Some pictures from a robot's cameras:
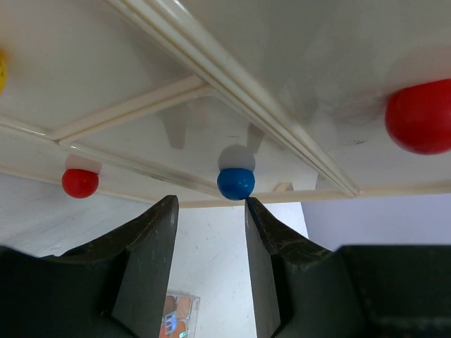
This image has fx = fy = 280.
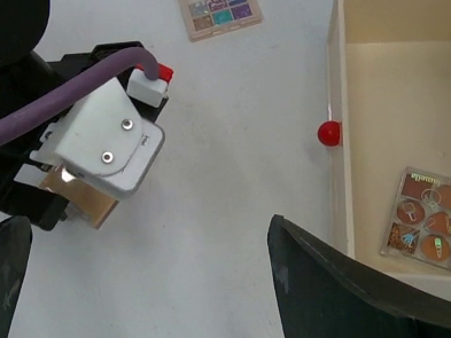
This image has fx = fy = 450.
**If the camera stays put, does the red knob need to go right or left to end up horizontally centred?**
Left.

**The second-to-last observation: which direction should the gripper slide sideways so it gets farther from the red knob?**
Right.

